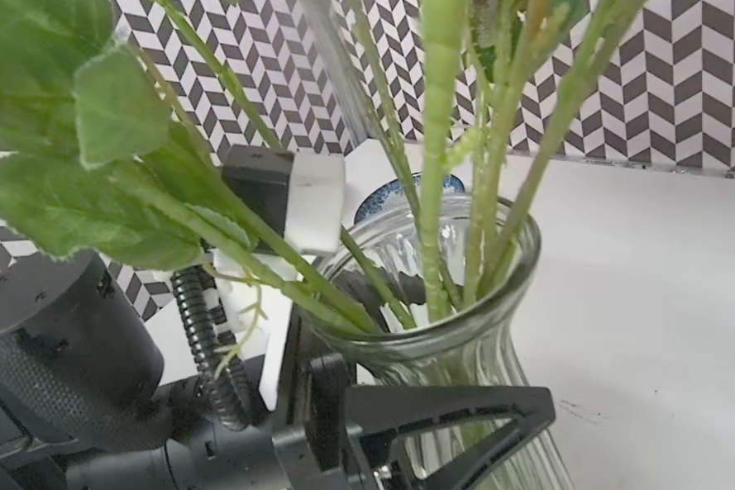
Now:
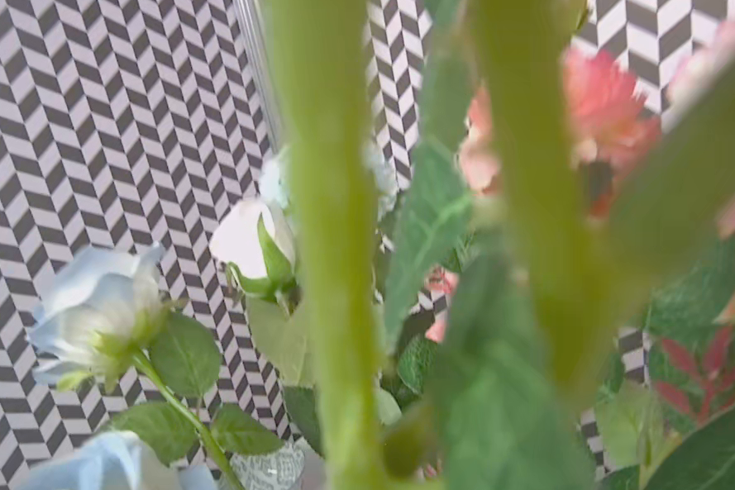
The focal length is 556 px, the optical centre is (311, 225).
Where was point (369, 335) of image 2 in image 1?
moved
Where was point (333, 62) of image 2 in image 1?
moved
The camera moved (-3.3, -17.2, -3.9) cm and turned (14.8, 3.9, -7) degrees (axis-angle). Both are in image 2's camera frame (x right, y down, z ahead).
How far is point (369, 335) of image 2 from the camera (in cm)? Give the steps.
In image 1: it moved, so can't triangulate
Depth by eye ≈ 7.2 cm
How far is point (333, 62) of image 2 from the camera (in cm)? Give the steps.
In image 1: it moved, so can't triangulate
Depth by eye ≈ 5.8 cm
